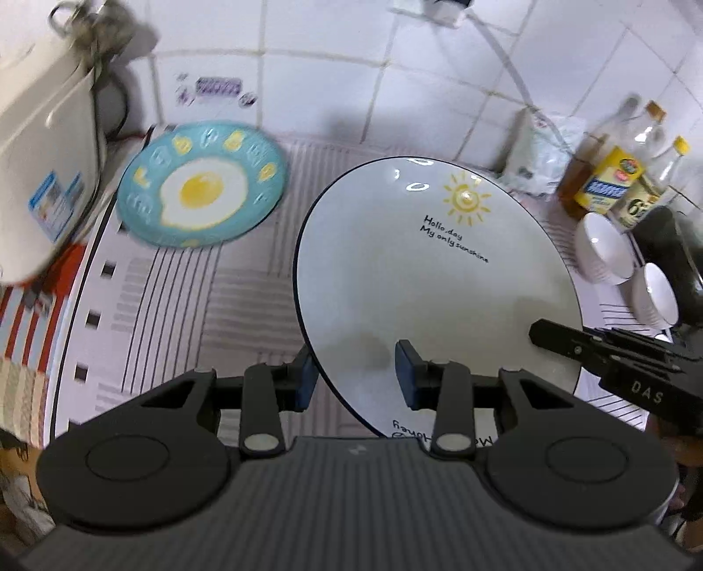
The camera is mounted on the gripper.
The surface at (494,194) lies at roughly 0.21 m from the camera.
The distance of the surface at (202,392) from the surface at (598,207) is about 0.61 m.
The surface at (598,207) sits 0.44 m from the camera.
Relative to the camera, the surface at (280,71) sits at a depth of 0.35 m.
